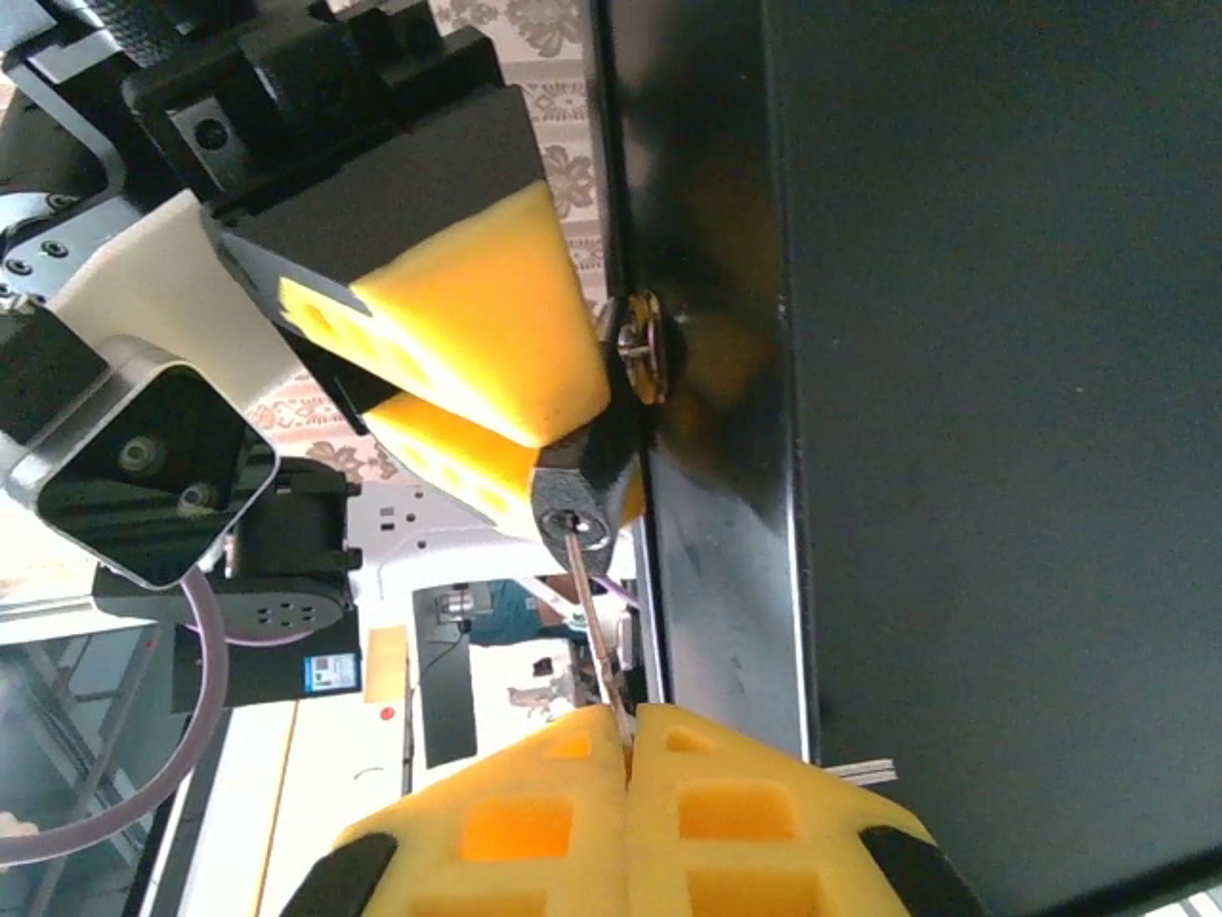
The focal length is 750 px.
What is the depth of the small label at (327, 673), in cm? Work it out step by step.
True size: about 6.5 cm
Edges: (305, 675), (356, 671)
Size in the image = sqrt((356 - 305)^2 + (675 - 671)^2) = 51 px
Distance from the camera = focal length * true size / size in the image = 750 * 6.5 / 51 = 95.6 cm
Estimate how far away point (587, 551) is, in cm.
12.5
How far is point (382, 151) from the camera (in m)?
0.132
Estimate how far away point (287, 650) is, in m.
0.983
